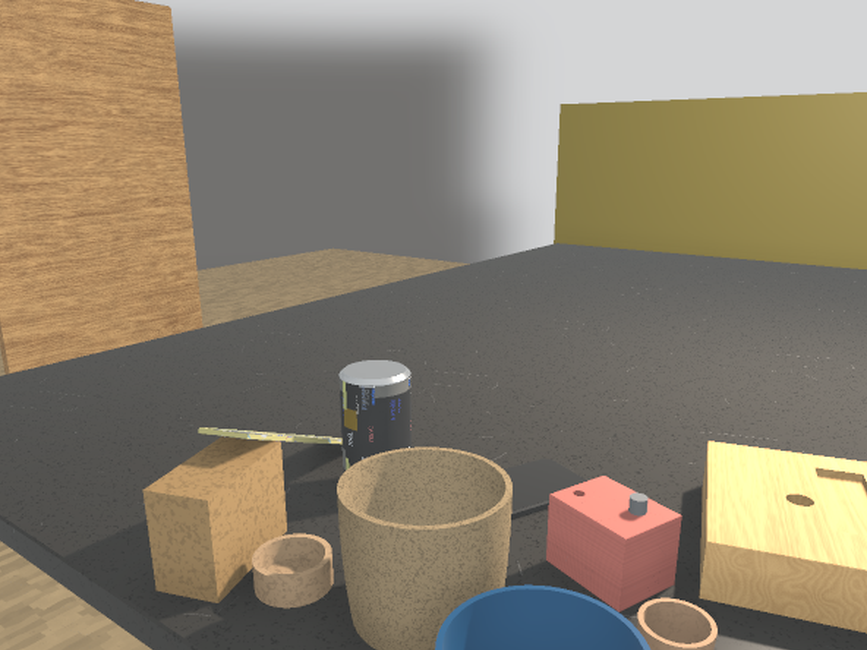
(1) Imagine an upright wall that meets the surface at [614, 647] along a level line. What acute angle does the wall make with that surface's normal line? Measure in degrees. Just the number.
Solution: 83
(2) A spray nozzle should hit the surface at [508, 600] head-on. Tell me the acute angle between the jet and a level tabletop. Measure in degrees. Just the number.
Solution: 3
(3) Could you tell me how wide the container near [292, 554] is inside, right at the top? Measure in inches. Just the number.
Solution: 1.9
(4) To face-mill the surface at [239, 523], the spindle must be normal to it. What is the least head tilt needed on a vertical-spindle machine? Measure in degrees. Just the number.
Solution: 90
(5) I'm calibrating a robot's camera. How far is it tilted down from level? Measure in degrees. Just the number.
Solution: 14
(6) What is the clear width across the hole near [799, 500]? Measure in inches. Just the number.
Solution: 0.8
